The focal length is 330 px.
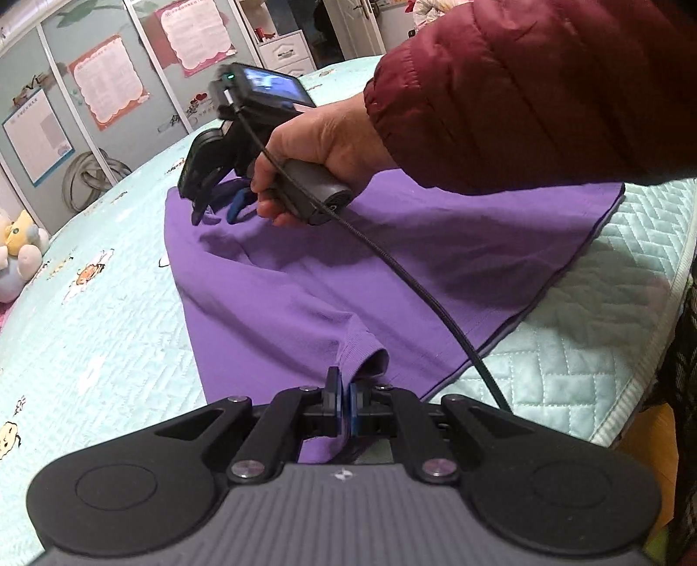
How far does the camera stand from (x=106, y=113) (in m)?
1.550

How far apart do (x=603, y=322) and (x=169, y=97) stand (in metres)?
2.576

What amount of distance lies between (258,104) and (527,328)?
0.827 ft

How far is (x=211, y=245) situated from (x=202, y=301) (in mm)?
97

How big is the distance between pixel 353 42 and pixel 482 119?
374.1cm

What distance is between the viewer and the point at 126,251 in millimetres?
446

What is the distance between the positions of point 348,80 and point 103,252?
0.884 m

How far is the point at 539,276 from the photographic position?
0.171m

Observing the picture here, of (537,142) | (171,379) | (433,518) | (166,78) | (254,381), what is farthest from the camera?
(166,78)

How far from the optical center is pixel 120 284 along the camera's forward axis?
36.4 cm

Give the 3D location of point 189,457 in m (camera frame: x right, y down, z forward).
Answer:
(-0.034, 0.036, 0.059)

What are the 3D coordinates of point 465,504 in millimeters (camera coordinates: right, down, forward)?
(23, 40, 49)

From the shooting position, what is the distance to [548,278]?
0.168 m

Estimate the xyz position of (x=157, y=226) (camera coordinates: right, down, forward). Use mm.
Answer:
(-312, -114, 469)

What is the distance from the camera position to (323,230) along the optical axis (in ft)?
0.894

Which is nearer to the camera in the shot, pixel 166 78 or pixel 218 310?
pixel 218 310

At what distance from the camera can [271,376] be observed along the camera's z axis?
0.176 m

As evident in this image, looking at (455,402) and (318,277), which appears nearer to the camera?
(455,402)

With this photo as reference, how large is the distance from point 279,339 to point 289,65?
2.629 meters

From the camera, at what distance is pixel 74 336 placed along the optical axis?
12.50 inches

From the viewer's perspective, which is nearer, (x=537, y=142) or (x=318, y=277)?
(x=537, y=142)

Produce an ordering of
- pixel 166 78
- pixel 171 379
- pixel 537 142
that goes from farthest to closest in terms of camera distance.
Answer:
1. pixel 166 78
2. pixel 171 379
3. pixel 537 142

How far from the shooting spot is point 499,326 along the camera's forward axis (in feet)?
0.525
